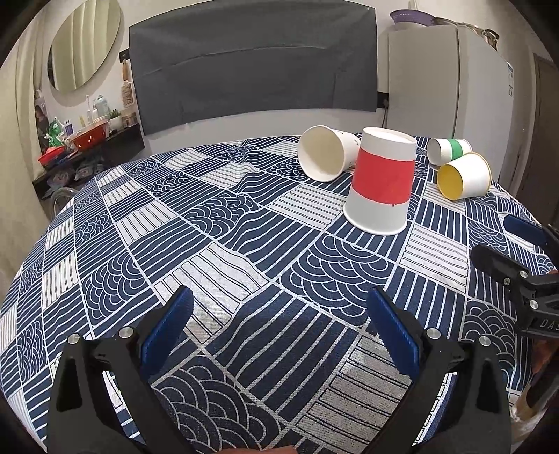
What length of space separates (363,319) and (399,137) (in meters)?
0.155

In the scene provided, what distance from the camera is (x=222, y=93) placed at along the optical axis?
2.558ft

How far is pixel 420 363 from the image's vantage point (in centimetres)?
5.3

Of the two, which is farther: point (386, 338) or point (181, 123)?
point (181, 123)

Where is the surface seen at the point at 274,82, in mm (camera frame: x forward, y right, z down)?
(782, -18, -632)

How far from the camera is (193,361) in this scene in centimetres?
10.8

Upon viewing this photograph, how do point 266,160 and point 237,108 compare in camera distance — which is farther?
point 237,108

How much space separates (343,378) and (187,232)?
0.192 metres

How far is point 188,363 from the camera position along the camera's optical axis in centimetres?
10.7

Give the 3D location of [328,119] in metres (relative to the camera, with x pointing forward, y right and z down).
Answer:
(0.922, 0.240, -0.518)

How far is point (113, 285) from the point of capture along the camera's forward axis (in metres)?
0.152

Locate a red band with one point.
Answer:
[383,180]

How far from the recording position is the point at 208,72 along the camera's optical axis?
709 mm

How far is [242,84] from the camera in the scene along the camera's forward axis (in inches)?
30.28

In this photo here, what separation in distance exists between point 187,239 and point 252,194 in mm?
99

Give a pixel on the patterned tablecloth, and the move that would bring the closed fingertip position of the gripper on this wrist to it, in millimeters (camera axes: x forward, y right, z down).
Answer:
[217, 224], offset (88, -64, -39)

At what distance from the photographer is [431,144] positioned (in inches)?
13.00

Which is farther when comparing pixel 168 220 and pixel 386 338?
pixel 168 220

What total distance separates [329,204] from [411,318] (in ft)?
0.584
